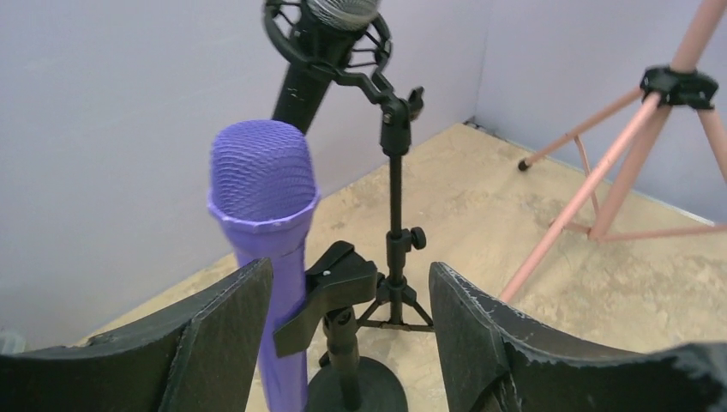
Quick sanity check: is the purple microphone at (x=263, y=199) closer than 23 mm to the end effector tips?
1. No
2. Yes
1

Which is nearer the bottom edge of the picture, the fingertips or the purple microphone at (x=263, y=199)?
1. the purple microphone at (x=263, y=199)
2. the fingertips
2

